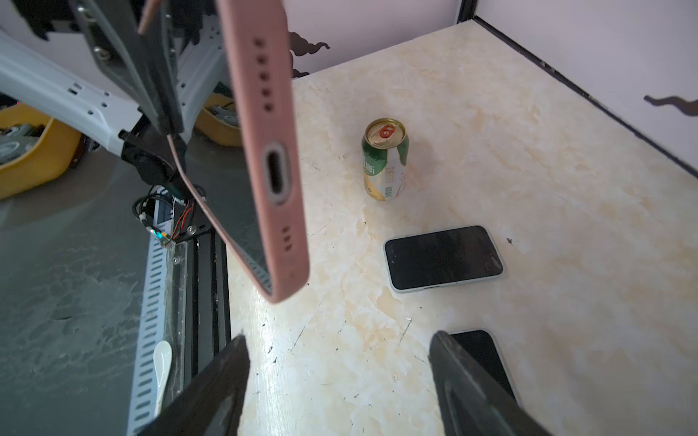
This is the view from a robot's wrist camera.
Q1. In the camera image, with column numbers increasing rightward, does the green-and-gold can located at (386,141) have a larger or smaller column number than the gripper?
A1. Larger.

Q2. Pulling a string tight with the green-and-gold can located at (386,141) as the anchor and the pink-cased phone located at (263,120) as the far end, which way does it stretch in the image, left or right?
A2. Left.

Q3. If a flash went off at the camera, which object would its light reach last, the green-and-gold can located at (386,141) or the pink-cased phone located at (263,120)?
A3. The green-and-gold can.

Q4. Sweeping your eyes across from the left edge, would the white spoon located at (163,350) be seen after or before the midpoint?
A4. Before.

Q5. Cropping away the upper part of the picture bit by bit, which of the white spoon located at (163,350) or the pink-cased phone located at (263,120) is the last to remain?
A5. The white spoon.

